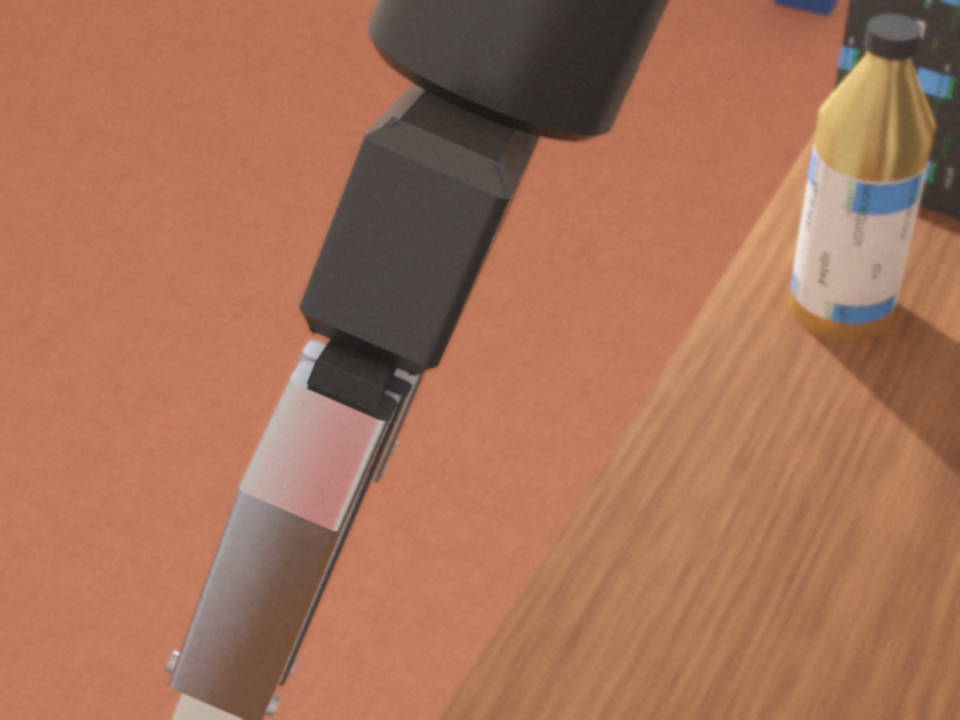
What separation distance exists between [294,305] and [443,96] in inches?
80.71

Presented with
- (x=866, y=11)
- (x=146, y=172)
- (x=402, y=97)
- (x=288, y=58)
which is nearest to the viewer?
(x=402, y=97)

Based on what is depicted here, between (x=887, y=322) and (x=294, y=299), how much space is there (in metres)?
1.462

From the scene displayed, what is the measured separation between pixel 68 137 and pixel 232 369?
709 mm

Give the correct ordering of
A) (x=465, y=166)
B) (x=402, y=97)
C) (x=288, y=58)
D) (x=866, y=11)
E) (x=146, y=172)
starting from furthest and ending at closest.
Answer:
(x=288, y=58)
(x=146, y=172)
(x=866, y=11)
(x=402, y=97)
(x=465, y=166)

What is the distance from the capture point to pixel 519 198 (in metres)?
2.541

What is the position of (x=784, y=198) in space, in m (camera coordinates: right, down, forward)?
(0.219, -0.116, 1.107)

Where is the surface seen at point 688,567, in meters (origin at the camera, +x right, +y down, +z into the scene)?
(0.115, 0.114, 0.847)

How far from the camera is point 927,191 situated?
1.087m

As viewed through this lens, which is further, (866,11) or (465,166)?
(866,11)

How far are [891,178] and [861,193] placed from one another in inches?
0.76

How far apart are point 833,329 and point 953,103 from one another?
0.186 m

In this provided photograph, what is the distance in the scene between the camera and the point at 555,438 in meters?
2.116

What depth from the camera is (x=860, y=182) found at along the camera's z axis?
91.0cm

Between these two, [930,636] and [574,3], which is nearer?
[574,3]

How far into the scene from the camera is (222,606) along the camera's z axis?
0.296 meters

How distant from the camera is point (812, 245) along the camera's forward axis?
0.960 metres

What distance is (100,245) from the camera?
2.453 meters

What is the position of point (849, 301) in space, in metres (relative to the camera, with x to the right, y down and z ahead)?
(0.232, -0.037, 0.967)

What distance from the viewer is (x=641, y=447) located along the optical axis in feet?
3.010

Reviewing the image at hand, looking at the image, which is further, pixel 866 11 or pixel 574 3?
pixel 866 11

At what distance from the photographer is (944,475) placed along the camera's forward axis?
0.898m

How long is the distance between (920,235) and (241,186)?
1.669m
